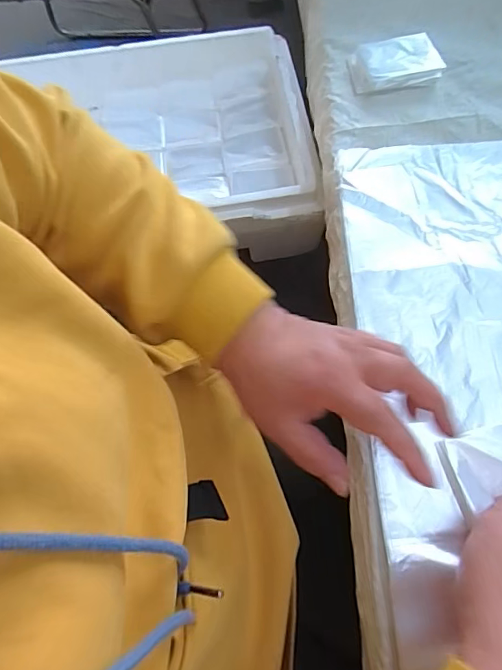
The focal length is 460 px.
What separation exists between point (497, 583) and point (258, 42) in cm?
66.7

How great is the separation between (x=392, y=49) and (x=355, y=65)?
0.044 m

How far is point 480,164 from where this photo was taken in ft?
1.360

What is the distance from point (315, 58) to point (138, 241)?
0.377 meters

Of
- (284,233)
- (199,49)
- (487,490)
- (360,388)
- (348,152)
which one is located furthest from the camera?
(199,49)

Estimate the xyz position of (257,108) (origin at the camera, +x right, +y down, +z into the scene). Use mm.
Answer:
(11, -329, 611)

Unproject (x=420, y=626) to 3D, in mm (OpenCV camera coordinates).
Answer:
(108, 178, 310)

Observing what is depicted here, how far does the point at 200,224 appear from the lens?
12.62 inches

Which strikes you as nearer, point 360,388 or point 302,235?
point 360,388

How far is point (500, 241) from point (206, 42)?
497 mm

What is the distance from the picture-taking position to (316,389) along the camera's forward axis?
0.290 m

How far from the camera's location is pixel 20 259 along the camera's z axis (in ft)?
0.712

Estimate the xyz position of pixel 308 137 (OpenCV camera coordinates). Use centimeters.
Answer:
(7.2, -24.5, 52.4)

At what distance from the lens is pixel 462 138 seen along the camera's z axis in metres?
0.431

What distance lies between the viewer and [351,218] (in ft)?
1.331

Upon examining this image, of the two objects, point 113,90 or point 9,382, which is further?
point 113,90

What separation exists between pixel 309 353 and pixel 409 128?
0.300m

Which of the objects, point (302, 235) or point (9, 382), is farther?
point (302, 235)

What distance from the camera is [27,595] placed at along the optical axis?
18.5 cm

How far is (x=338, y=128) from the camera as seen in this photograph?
45.2 cm

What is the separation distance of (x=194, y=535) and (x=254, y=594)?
0.069 meters

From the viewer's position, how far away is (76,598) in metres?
0.197

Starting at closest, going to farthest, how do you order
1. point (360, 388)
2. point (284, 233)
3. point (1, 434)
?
point (1, 434), point (360, 388), point (284, 233)
